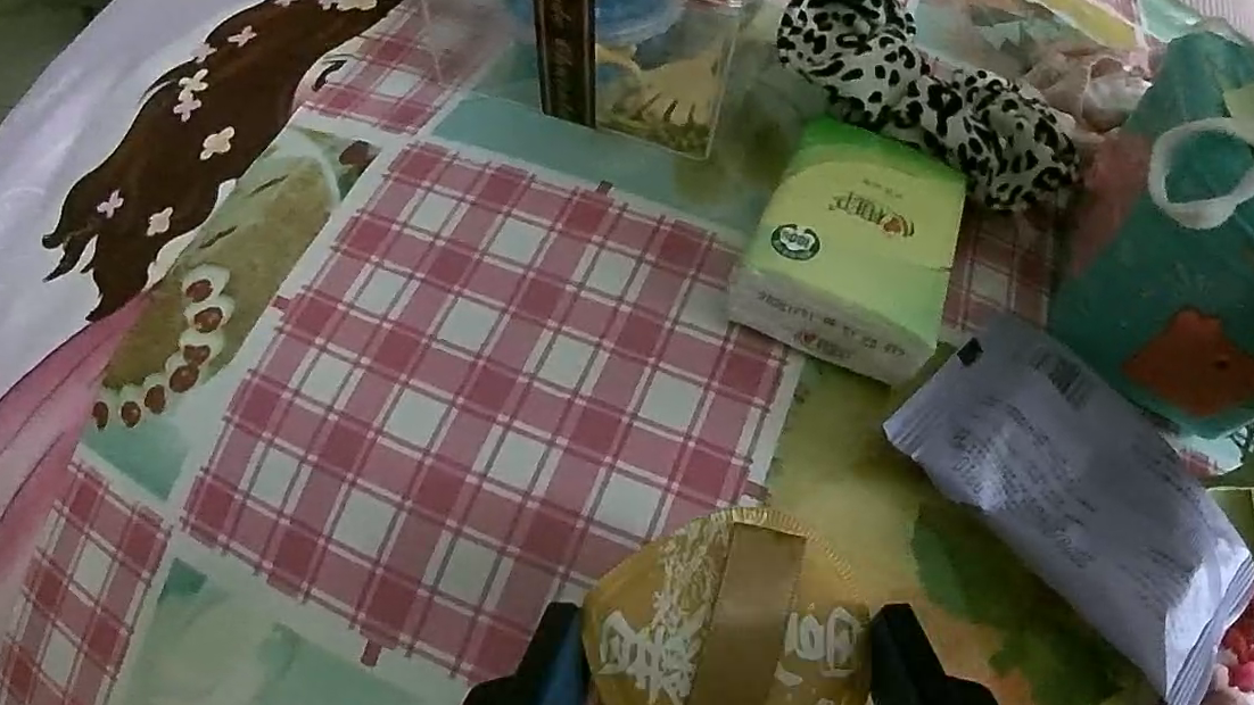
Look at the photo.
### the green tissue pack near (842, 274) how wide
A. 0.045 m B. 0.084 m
A.

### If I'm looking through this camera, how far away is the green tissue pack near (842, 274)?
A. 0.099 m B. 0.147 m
B.

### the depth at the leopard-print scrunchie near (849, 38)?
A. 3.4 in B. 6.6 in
B.

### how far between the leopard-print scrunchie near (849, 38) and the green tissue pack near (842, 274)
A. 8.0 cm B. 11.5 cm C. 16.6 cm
A.

